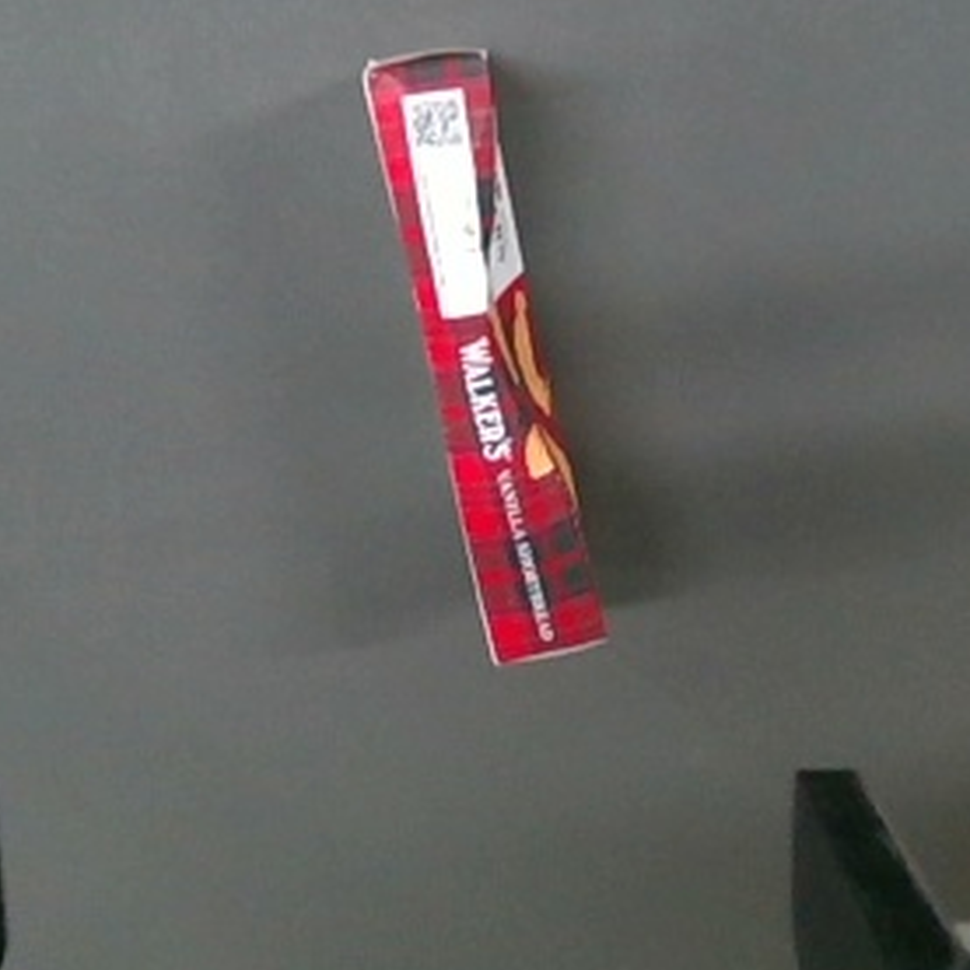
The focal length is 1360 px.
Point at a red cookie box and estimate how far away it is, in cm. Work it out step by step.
Location: (488, 358)
Edges: (422, 55), (548, 655)
Size in pixels = √((548 − 422)² + (655 − 55)²) = 613 px
Physical size ≈ 21.2 cm
Distance = focal length × physical size ÷ size in pixels = 1360 × 21.2 ÷ 613 = 47.0 cm
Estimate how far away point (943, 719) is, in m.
0.592
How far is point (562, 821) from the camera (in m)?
0.599
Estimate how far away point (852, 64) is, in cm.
53.5
